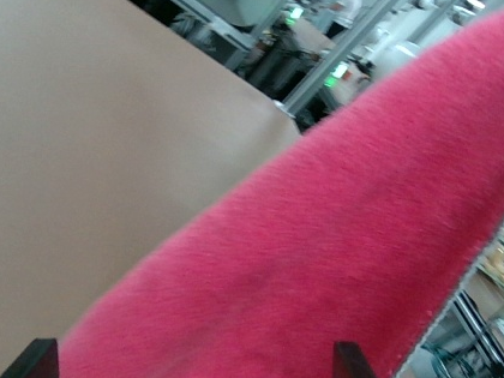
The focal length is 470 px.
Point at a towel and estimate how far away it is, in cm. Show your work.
Position in the image: (349, 240)
Edges: (259, 168), (407, 357)
Apparent size = √((407 − 259)² + (357 − 168)²) = 240 px
Actual size ≈ 11.1 cm
Distance from the camera = focal length × actual size ÷ apparent size = 470 × 11.1 ÷ 240 = 21.7 cm
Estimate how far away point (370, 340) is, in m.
0.22
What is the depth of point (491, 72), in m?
0.20
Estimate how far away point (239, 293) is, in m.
0.22
